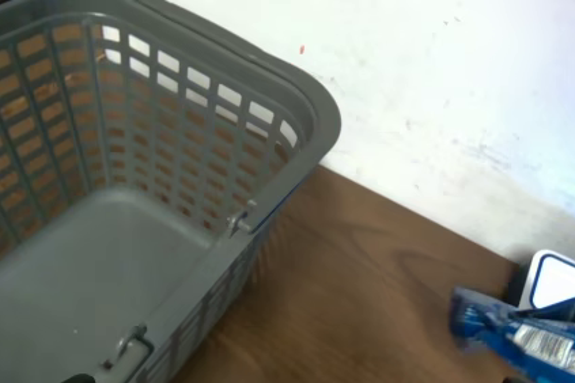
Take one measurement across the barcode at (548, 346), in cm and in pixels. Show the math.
Real span: about 3.2 cm
Edge pixels: (514, 335), (568, 353)
Span in the image = sqrt((568 - 514)^2 + (353 - 335)^2) = 57 px
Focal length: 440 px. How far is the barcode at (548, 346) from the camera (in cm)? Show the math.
Depth = focal length * real span / span in the image = 440 * 3.2 / 57 = 24.7 cm
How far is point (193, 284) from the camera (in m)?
0.249
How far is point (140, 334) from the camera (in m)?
0.224
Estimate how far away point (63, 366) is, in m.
0.447
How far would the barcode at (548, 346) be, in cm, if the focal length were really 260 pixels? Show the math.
Depth = focal length * real span / span in the image = 260 * 3.2 / 57 = 14.6 cm
